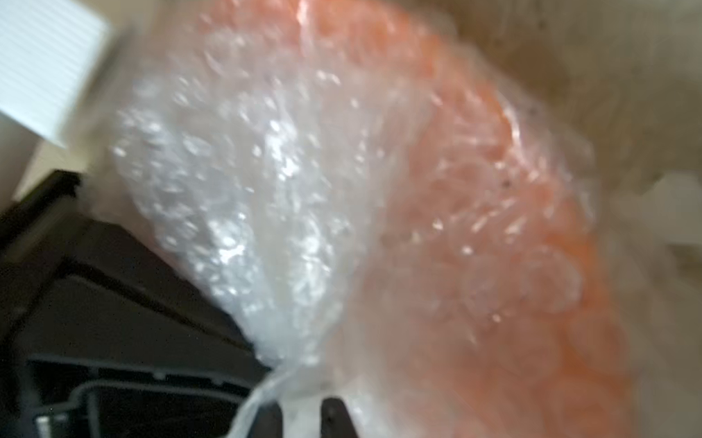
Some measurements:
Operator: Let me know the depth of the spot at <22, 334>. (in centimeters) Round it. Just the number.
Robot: 10
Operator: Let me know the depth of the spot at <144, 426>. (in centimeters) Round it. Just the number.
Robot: 14
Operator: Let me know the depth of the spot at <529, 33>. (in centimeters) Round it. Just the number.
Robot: 9
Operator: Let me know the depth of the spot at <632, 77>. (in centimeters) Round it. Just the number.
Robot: 9
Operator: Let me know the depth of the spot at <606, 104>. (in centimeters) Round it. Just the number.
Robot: 9
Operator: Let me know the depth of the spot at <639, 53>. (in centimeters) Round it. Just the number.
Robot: 8
